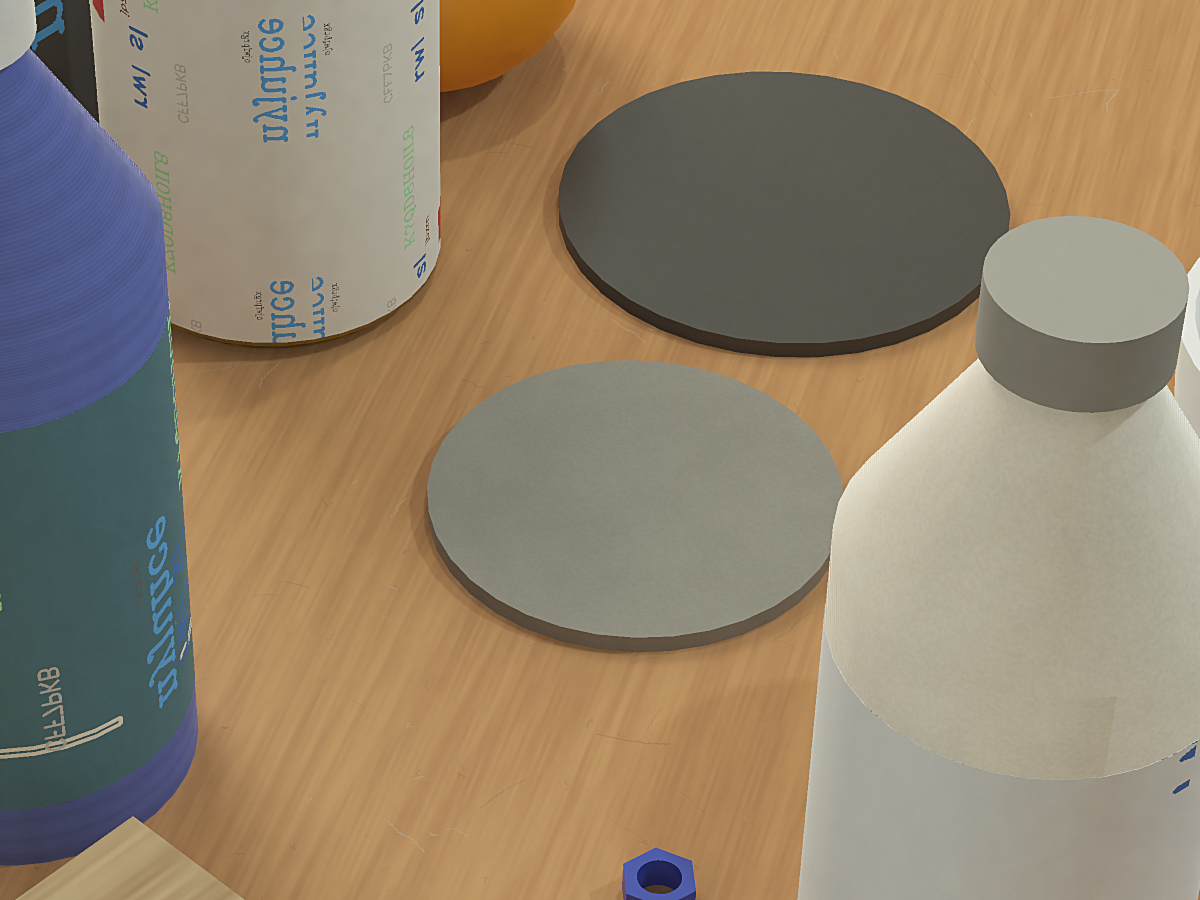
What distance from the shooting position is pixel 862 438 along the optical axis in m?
0.75

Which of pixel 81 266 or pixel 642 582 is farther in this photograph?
pixel 642 582

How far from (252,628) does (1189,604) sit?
0.24m

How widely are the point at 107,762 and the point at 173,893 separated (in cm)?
3.4

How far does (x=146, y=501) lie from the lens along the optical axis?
2.031 feet

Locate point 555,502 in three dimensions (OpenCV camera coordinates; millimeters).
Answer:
(-9, 11, 730)

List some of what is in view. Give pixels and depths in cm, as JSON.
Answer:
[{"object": "coaster", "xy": [782, 214], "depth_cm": 80.6}]

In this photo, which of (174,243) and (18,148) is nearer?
(18,148)

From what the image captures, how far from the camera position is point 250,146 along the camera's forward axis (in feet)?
2.40

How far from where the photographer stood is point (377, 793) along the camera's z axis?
0.67 meters

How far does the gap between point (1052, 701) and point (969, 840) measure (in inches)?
1.33

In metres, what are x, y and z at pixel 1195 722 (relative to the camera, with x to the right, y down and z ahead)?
(0.091, 0.042, 0.538)

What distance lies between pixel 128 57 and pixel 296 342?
0.247ft

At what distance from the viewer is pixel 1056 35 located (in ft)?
2.86

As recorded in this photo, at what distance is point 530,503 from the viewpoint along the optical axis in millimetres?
729

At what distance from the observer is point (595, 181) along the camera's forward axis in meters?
0.81

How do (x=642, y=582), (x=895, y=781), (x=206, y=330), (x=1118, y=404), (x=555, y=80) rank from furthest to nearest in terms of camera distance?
(x=555, y=80) > (x=206, y=330) > (x=642, y=582) > (x=895, y=781) > (x=1118, y=404)

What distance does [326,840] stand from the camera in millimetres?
662
